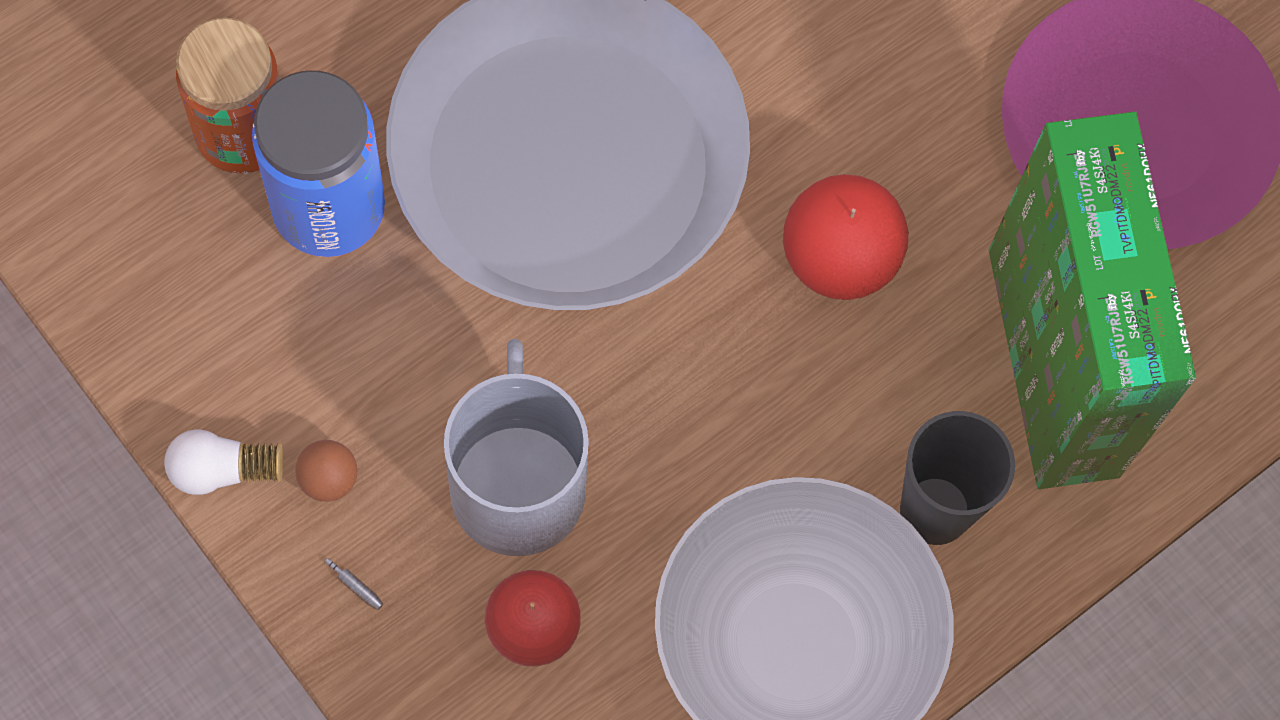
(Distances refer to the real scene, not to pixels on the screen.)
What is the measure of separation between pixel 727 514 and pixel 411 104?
0.352 meters

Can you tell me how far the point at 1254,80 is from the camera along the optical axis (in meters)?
1.812

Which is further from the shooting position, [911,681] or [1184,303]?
[1184,303]

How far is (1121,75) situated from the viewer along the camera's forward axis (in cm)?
182.3

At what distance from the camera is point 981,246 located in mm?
1785

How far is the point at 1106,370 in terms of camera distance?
1.530 metres

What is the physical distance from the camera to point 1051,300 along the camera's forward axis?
1.623m

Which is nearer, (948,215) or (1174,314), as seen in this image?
(1174,314)

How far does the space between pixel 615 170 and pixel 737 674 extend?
35.2cm

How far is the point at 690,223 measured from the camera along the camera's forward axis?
1778 mm

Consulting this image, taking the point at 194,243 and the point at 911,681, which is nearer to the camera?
the point at 911,681

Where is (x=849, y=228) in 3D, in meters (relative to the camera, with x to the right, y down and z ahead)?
(0.134, -0.084, 1.704)

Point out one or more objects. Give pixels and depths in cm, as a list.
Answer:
- ball (326, 470): 168.0 cm
- jar (319, 163): 163.1 cm

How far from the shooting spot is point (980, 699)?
243.9 cm

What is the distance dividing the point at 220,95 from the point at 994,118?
20.70 inches

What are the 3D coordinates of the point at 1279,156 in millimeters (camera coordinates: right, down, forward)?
(431, -137, 1791)

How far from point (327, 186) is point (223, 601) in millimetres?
882

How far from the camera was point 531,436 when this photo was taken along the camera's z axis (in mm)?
1728
